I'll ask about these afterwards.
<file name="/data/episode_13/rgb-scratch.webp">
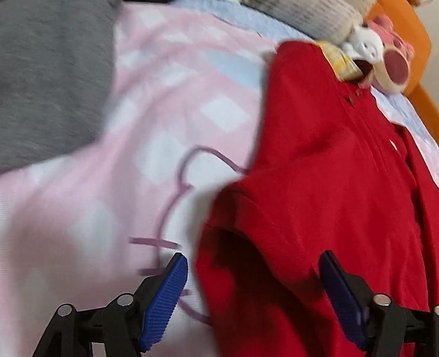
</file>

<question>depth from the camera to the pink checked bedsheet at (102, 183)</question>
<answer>The z-distance from the camera to the pink checked bedsheet at (102, 183) is 13.6 centimeters.</answer>
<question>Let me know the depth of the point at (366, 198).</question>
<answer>The distance from the camera to the point at (366, 198) is 19.4 centimeters.</answer>
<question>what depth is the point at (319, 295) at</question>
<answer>The camera sees the point at (319, 295) at a depth of 9.7 centimeters.</answer>
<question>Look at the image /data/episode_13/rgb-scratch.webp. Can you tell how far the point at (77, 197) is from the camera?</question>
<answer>Along the camera's viewing axis, the point at (77, 197) is 12.8 centimeters out.</answer>
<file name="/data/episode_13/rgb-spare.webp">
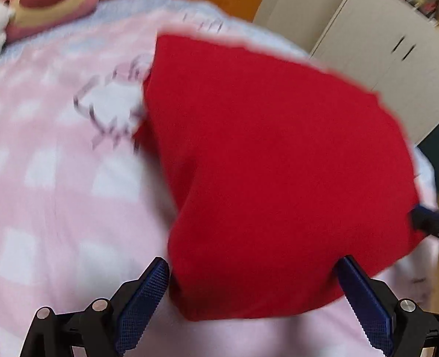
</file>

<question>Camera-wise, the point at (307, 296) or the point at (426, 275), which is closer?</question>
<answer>Comparing how far the point at (307, 296) and the point at (426, 275) are from the camera, the nearer is the point at (307, 296).</answer>
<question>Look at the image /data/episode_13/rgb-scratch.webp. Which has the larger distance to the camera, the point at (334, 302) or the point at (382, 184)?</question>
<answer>For the point at (334, 302) versus the point at (382, 184), the deeper object is the point at (382, 184).</answer>
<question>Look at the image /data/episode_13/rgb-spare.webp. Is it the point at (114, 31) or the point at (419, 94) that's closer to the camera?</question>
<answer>The point at (114, 31) and the point at (419, 94) differ in depth, and the closer of them is the point at (114, 31).</answer>
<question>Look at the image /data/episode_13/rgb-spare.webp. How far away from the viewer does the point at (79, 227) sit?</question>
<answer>The depth of the point at (79, 227) is 14.6 centimeters.</answer>
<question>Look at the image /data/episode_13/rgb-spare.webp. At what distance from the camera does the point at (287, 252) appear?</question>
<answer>Seen from the camera, the point at (287, 252) lies at a depth of 10.2 centimeters.</answer>
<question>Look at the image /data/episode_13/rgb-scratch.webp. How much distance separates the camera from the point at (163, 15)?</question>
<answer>Seen from the camera, the point at (163, 15) lies at a depth of 26.2 centimeters.</answer>
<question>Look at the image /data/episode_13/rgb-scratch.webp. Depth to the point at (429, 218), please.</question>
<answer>Measured from the camera, the point at (429, 218) is 24.6 centimeters away.</answer>
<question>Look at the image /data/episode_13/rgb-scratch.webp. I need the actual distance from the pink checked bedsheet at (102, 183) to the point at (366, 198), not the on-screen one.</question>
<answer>Going straight from the pink checked bedsheet at (102, 183) to the point at (366, 198) covers 23.4 centimeters.</answer>
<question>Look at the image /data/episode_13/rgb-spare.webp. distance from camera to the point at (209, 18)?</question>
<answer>The camera sees the point at (209, 18) at a depth of 51.1 centimeters.</answer>
